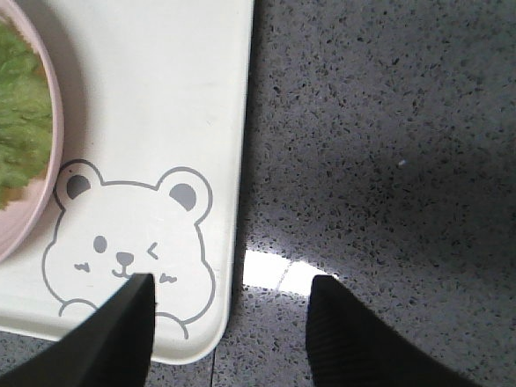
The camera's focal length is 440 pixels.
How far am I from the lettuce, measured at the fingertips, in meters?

0.211 metres

